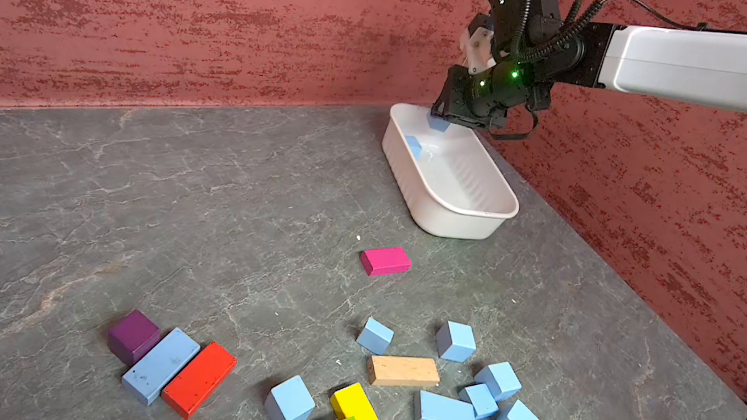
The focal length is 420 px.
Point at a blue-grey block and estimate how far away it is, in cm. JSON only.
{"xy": [442, 412], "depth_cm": 41.9}
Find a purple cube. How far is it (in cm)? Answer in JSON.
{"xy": [137, 334], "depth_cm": 35.4}
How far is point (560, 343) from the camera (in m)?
0.566
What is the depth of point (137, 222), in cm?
46.1
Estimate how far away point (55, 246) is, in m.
0.411
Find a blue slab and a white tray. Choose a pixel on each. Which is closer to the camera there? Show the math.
Blue slab: pixel (170, 355), depth ~ 36.6 cm
White tray: pixel (479, 193), depth ~ 69.5 cm
Comparison: 36.6 < 69.5
Closer: blue slab
